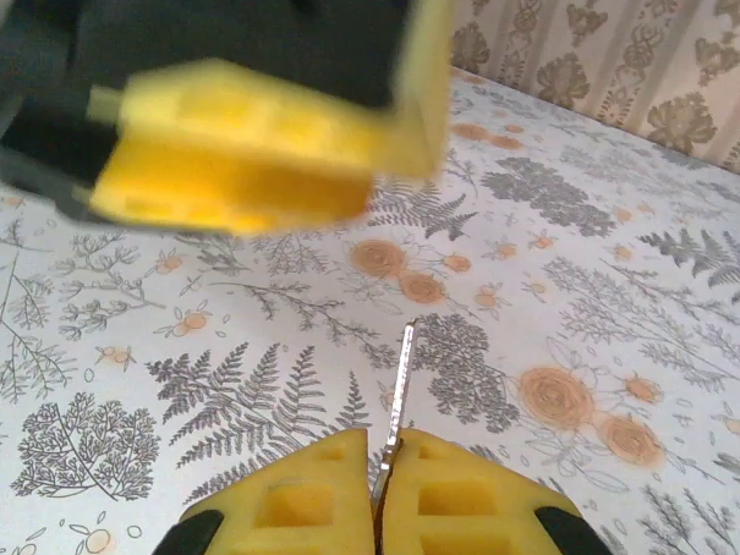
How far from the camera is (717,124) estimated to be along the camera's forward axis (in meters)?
0.487

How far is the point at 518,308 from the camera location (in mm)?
314

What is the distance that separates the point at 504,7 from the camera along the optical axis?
0.588 meters

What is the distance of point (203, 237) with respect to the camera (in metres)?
0.342

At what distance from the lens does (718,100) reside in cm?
47.7

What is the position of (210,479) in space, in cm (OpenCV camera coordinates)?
(-7.2, 9.2, 21.6)

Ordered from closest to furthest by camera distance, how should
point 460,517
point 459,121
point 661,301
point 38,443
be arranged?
point 460,517, point 38,443, point 661,301, point 459,121

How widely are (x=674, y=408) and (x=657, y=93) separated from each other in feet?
1.301

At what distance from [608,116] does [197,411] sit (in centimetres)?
55.1

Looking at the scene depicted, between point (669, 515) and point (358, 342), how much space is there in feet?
0.573

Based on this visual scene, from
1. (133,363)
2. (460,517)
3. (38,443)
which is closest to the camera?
(460,517)

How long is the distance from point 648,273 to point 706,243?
3.14 inches

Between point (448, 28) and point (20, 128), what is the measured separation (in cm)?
7.7

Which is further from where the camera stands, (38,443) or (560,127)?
(560,127)

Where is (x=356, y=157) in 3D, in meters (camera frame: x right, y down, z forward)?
(-0.002, -0.019, 0.076)

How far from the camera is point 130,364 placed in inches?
10.16

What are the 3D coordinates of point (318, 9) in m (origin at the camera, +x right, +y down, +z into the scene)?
(-0.006, -0.033, 0.059)

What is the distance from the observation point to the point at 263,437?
0.233 metres

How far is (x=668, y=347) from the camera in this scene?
299 mm

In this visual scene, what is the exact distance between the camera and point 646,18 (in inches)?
19.29

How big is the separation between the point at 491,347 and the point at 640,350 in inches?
3.78

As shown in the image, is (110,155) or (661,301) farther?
(661,301)
